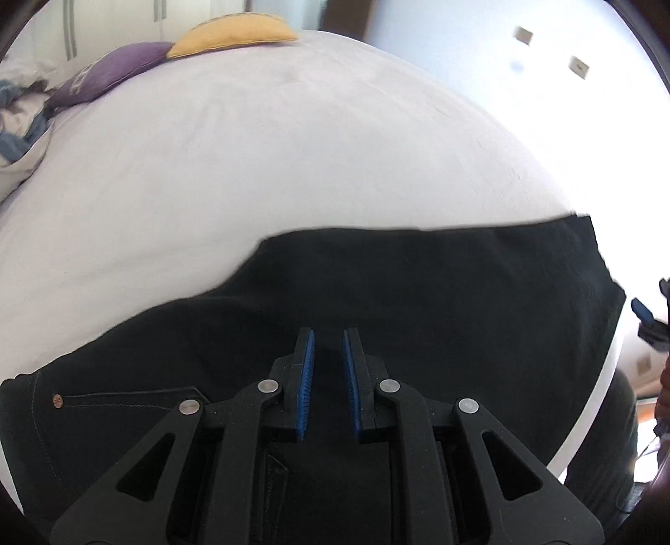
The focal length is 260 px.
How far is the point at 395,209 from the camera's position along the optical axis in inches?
8.63

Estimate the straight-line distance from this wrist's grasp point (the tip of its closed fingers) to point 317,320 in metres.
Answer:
0.031

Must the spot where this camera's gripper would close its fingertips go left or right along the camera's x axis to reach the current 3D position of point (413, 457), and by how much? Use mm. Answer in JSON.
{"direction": "right", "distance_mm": 20}

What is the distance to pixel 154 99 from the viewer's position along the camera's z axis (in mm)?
319

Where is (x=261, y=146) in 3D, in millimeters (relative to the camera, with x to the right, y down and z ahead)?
(-73, -133, 246)

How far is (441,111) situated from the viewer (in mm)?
378

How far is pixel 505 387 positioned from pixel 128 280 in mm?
298

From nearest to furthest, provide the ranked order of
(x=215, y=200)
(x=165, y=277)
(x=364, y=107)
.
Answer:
(x=165, y=277) → (x=215, y=200) → (x=364, y=107)

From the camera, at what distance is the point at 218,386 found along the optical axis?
124 mm

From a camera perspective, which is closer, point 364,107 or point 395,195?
point 395,195

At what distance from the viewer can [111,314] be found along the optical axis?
13.7 cm

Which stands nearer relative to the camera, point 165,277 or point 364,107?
point 165,277

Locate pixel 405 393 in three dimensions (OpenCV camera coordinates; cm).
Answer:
(2.4, 3.8, 7.0)

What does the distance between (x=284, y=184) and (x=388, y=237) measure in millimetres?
102

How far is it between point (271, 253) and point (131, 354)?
4.81 inches

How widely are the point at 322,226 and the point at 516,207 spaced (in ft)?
0.845

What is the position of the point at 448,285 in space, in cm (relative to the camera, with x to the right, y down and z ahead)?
(9.4, 1.1, 18.7)

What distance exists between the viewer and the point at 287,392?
0.075 meters

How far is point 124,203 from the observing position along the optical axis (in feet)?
0.612

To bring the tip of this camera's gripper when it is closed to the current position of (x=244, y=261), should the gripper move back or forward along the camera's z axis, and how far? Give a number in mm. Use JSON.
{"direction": "forward", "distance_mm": 46}

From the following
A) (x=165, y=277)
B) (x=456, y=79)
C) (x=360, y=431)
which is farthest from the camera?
(x=456, y=79)

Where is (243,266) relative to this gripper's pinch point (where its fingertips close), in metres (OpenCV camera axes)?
(-0.059, -0.037, 0.044)

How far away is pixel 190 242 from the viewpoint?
6.99 inches

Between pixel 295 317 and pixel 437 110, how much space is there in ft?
1.478

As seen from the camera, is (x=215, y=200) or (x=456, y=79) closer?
(x=215, y=200)

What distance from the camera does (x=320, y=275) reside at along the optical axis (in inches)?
7.04

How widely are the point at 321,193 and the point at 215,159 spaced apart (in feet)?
0.394
